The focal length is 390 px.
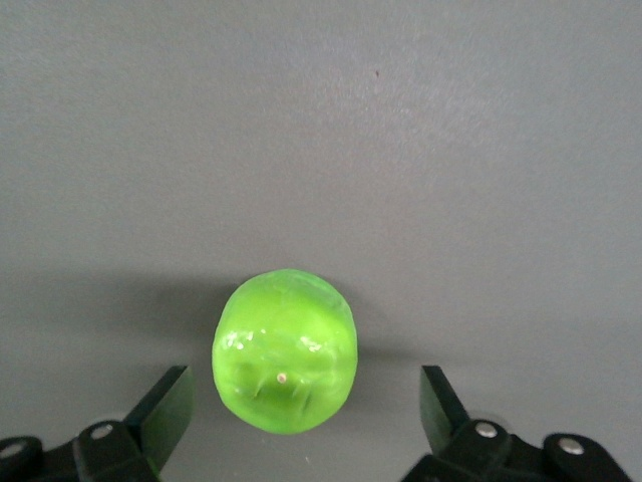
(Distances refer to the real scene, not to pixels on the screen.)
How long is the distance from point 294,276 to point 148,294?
0.093m

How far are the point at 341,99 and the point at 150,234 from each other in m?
0.134

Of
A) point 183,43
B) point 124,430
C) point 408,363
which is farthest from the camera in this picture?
point 408,363

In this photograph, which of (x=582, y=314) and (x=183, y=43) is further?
(x=582, y=314)

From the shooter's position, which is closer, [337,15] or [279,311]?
[279,311]

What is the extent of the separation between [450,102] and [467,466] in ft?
0.637

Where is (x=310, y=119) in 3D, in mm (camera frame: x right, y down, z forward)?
(-8, -70, 222)

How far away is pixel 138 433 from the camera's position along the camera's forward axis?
0.113m

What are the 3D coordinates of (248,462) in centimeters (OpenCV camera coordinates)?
(-4.8, 14.0, 24.5)

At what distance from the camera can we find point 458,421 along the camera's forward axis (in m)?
0.113

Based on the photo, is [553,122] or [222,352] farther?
[553,122]

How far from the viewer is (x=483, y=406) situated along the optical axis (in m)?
0.249

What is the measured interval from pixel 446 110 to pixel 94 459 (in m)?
0.225

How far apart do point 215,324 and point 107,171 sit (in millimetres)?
107

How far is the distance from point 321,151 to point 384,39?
7.2cm

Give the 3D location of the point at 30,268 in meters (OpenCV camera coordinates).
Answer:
(-0.170, 0.015, 0.222)

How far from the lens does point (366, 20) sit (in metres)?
0.217

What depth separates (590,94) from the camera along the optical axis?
230 mm

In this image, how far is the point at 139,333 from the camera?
0.757ft

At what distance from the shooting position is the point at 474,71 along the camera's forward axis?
0.224 meters

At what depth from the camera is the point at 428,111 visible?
22.5 centimetres

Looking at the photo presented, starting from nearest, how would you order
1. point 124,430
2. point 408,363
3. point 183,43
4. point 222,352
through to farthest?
point 124,430 < point 222,352 < point 183,43 < point 408,363

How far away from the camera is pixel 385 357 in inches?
9.51
